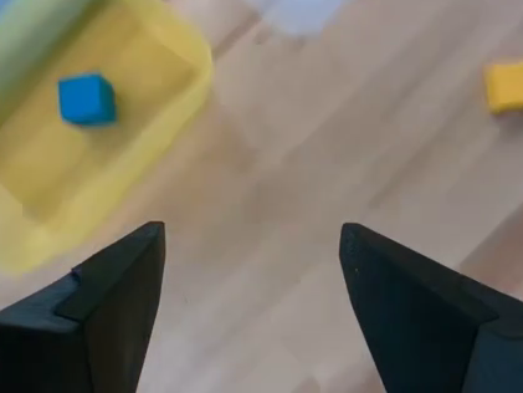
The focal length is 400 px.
Q: my fingertips and the yellow bin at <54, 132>, less than 50 cm apart?
A: Yes.
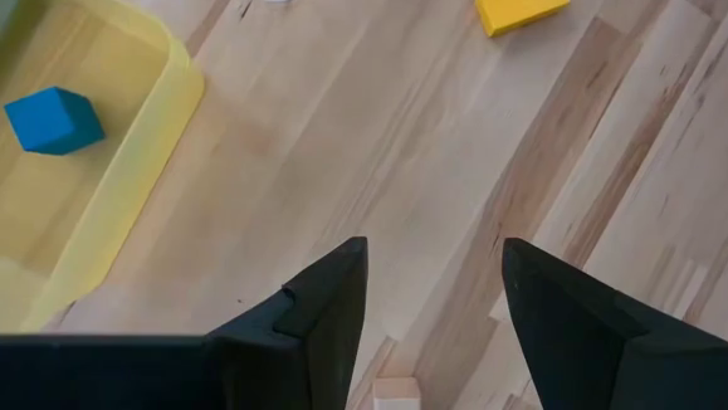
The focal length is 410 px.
Q: my fingertips and the blue cube, less than 20 cm apart?
A: No.
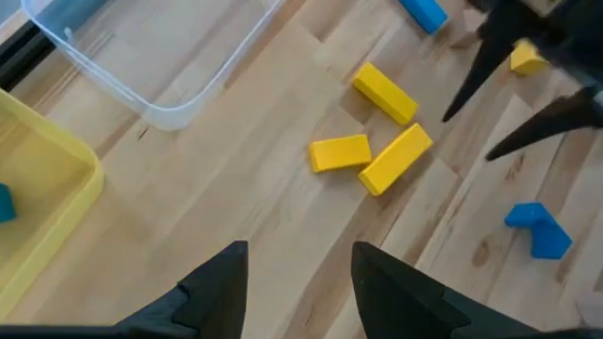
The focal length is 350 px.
Q: my fingertips and the yellow plastic bin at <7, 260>, less than 10 cm apart?
A: No.
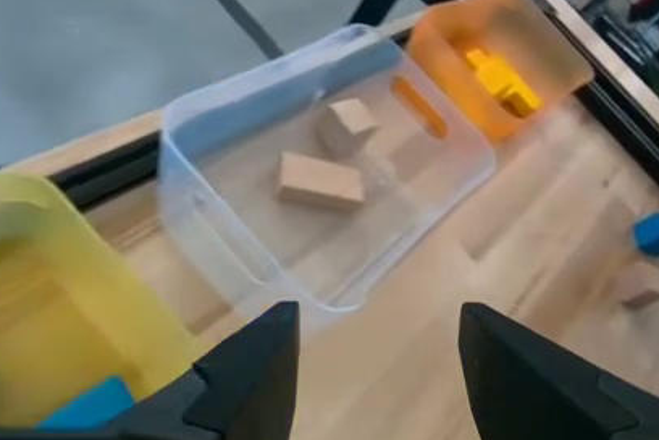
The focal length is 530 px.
Q: my fingertips and the yellow bin at <16, 288>, less than 40 cm apart?
A: Yes.
